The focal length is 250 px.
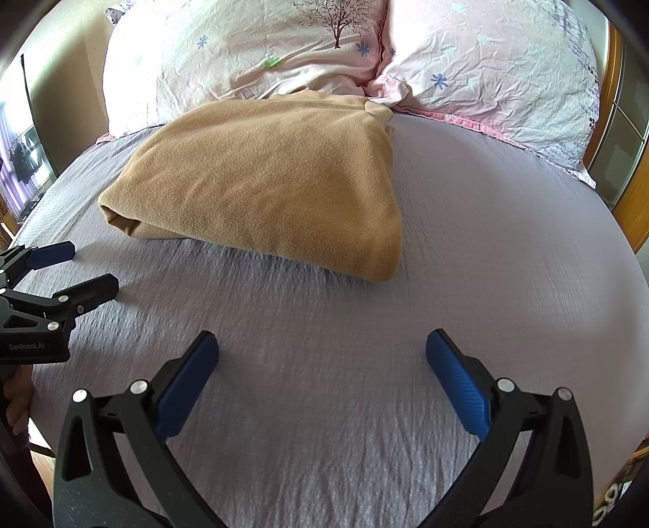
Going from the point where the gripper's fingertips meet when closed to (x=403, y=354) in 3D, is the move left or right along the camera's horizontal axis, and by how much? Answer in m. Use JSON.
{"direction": "right", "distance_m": 0.036}

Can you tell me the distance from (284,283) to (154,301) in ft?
0.261

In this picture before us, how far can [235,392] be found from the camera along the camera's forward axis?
3.80 inches

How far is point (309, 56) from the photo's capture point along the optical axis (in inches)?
9.90

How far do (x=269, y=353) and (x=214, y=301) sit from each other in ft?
0.141

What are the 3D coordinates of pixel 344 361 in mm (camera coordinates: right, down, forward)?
(10, 43, 106)

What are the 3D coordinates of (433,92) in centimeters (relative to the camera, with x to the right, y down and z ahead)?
(15.3, -24.0, 26.0)

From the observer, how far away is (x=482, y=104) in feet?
0.794

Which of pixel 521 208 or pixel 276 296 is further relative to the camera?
pixel 521 208

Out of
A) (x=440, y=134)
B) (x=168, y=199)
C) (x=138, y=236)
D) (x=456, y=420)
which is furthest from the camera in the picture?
(x=440, y=134)

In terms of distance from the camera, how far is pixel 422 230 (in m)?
0.153

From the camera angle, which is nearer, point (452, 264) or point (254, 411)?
point (254, 411)

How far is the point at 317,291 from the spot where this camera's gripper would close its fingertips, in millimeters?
24

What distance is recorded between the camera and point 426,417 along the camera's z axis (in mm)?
88

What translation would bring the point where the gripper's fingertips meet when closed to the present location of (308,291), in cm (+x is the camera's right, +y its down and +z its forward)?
(-0.8, -2.3, 0.0)

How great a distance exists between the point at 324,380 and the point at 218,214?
93 millimetres

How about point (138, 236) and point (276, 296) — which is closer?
point (276, 296)

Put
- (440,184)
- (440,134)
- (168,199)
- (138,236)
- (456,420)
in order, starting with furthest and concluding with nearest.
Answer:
(440,134) → (440,184) → (138,236) → (168,199) → (456,420)

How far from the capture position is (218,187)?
0.392 feet

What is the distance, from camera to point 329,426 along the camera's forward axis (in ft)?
0.291

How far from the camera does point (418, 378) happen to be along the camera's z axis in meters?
0.099

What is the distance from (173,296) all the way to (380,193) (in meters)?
0.125

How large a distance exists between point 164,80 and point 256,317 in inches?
16.06

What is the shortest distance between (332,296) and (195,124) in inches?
6.68

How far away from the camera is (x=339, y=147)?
0.129m

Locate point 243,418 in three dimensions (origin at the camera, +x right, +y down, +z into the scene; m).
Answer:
(-0.034, 0.066, 0.090)

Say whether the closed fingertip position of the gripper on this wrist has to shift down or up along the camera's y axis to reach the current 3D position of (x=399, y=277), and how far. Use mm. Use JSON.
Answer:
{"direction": "up", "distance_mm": 30}
